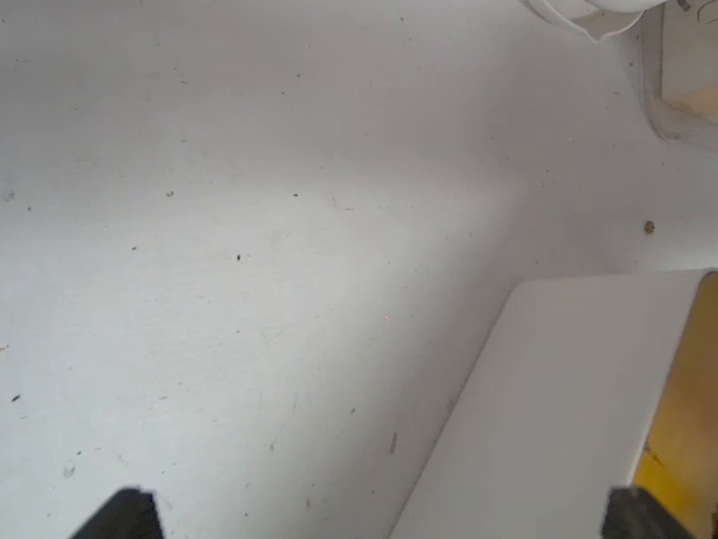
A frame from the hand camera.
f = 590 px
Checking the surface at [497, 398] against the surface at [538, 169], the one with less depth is the surface at [497, 398].
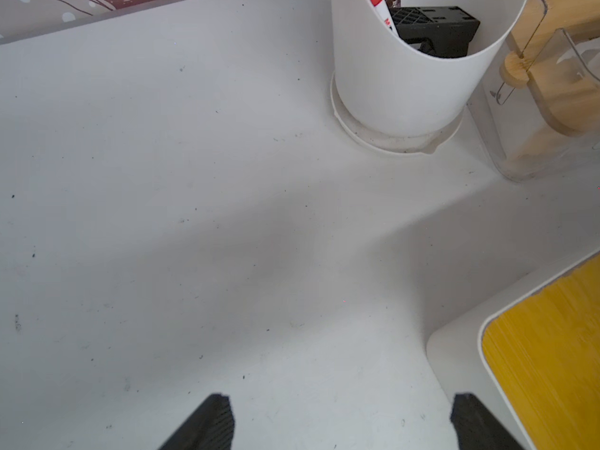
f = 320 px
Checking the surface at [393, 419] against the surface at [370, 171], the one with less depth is the surface at [393, 419].
